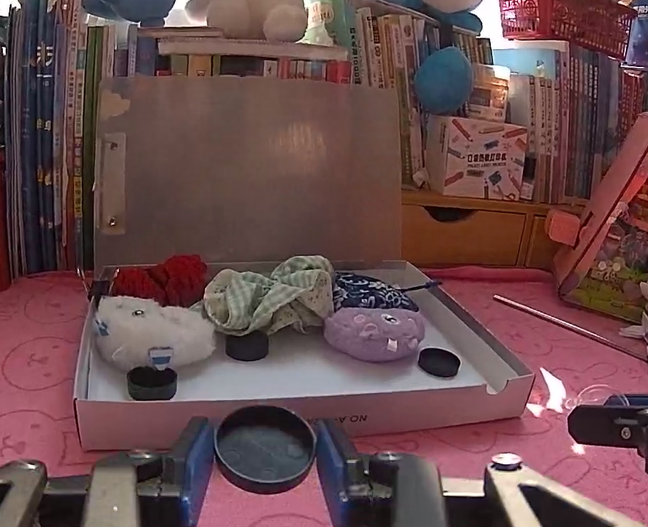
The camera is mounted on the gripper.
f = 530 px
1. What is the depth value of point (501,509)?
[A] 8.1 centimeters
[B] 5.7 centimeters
[A]
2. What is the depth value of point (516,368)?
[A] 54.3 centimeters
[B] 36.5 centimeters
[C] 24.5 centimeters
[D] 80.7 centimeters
[B]
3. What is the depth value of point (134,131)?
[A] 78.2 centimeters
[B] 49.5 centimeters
[B]
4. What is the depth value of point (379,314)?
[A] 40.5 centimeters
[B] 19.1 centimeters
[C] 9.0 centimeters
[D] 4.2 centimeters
[A]
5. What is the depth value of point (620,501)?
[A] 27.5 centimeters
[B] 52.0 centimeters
[A]
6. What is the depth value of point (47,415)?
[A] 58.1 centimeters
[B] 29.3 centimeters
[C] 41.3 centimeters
[B]
